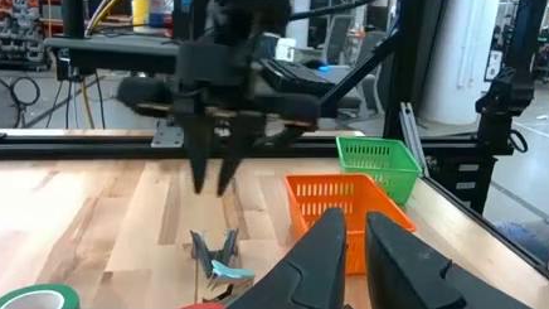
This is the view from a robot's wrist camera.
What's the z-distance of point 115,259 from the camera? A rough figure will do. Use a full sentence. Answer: Point 115,259 appears at a camera distance of 42 cm.
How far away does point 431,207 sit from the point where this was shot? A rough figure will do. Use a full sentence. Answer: The camera sees point 431,207 at a depth of 57 cm.
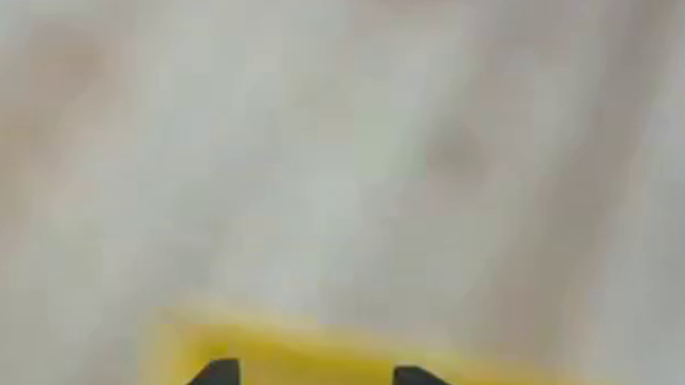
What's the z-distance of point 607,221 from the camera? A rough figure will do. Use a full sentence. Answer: Point 607,221 appears at a camera distance of 26 cm.
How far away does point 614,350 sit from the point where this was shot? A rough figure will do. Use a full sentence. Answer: The camera sees point 614,350 at a depth of 25 cm.
